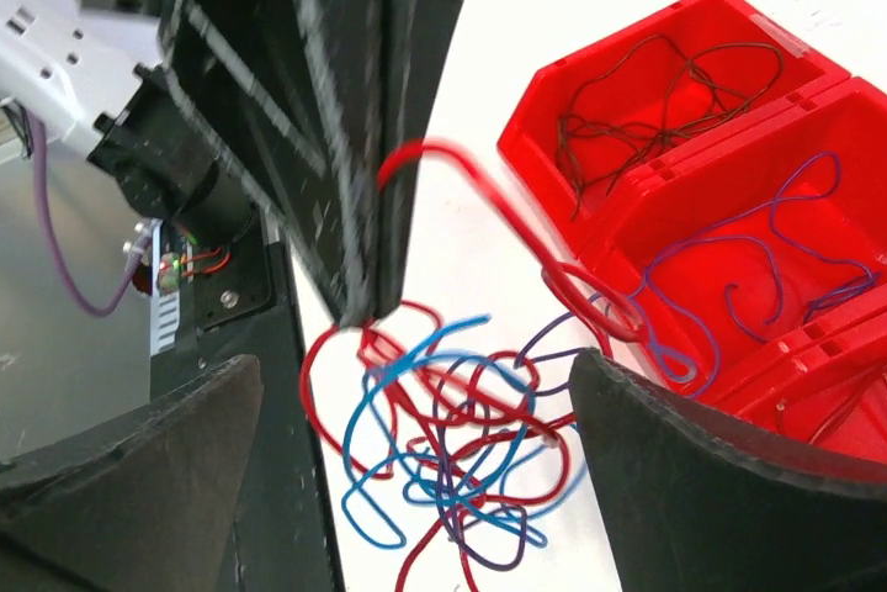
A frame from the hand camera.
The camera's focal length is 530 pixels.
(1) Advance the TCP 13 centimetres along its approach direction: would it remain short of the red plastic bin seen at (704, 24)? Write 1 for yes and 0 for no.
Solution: 1
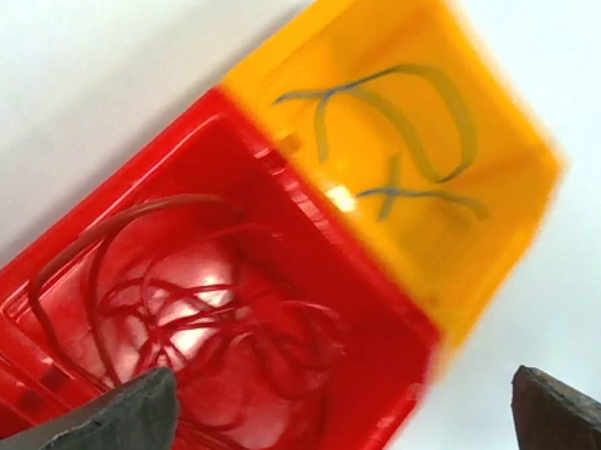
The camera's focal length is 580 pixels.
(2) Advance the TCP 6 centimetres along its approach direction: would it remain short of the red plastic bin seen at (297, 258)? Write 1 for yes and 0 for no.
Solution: 1
